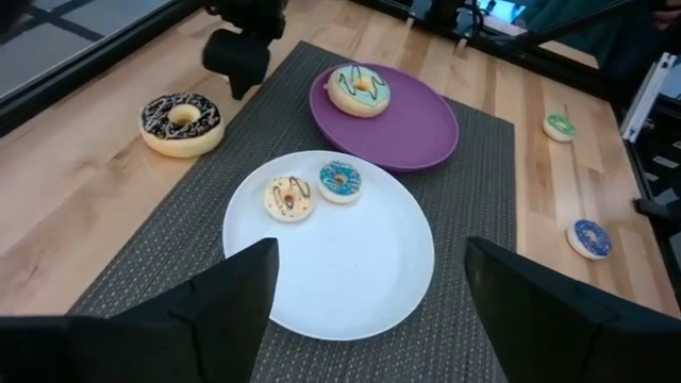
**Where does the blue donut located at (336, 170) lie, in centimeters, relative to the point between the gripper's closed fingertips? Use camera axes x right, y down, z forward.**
(-1.7, -4.5, 25.7)

